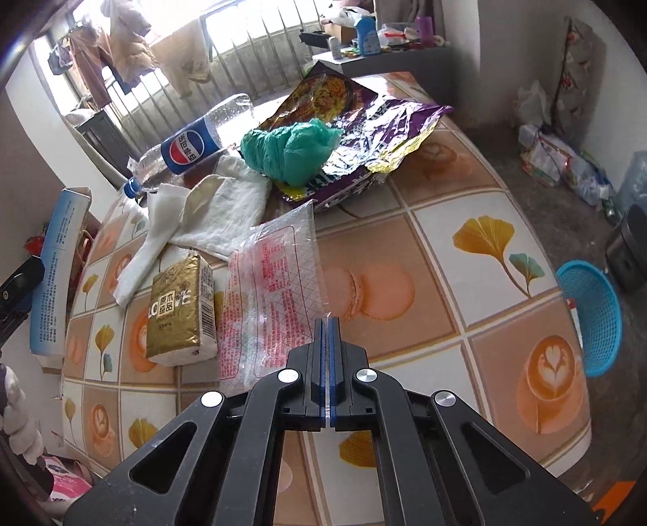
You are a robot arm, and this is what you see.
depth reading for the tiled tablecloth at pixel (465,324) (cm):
11.4
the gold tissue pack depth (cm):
13.5
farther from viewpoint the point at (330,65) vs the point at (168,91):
point at (168,91)
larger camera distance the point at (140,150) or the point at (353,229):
point at (140,150)
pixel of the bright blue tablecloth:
No bright blue tablecloth visible.
